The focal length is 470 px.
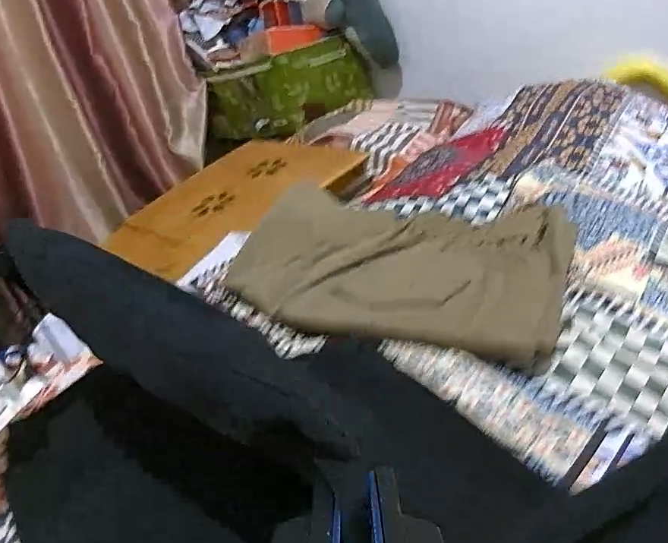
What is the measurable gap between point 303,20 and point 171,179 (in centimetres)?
77.2

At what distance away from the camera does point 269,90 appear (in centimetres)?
154.4

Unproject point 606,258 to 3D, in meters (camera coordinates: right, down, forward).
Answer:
(0.225, -0.021, 0.346)

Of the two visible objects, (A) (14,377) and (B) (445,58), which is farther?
(B) (445,58)

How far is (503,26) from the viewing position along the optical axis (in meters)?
1.336

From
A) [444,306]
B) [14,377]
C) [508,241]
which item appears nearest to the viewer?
[444,306]

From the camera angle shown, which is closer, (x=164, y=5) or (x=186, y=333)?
(x=186, y=333)

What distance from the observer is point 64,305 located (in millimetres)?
192

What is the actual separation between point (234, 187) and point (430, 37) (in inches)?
43.47

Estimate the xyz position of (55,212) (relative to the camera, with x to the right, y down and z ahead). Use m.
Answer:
(-0.960, -0.252, 1.423)

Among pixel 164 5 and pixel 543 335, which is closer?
pixel 543 335

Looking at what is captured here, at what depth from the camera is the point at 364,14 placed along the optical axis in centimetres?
151.4

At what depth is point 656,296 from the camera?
0.305m

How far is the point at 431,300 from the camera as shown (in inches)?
13.36

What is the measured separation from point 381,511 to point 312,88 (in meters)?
1.634

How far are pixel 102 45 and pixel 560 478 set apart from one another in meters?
1.857

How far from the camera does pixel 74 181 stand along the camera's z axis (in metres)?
1.457

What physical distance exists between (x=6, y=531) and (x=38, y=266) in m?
0.206

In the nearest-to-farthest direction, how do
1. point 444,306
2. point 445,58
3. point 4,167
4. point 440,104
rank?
point 444,306
point 440,104
point 4,167
point 445,58

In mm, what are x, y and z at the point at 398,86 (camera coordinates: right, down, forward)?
(244, -742, 1744)

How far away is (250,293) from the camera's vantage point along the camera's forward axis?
45.0cm

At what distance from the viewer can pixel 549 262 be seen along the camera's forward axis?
0.350 metres

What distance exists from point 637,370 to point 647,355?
0.019 metres
